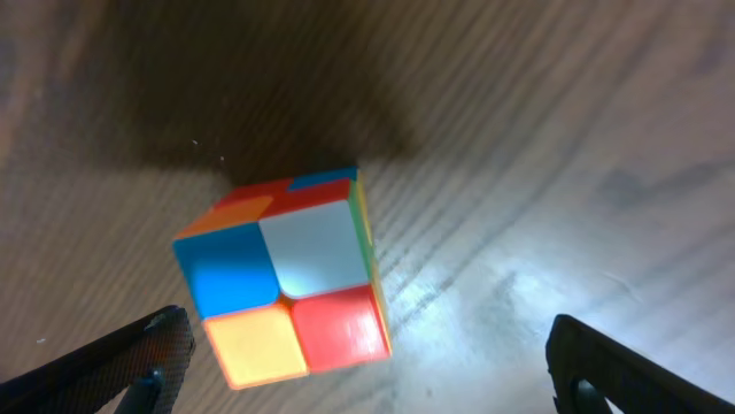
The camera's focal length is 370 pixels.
**Question:** You're looking through the wrist camera. How would you move to aim straight at the cube at (x=273, y=253)?
1. 0.9 inches left / 0.7 inches up
2. 0.9 inches right / 0.7 inches up
**Answer:** 1

**Question:** After a 1.1 inches push forward along its pointing axis, is the end effector still shy of the cube at (x=273, y=253)?
1. No
2. Yes
**Answer:** 1

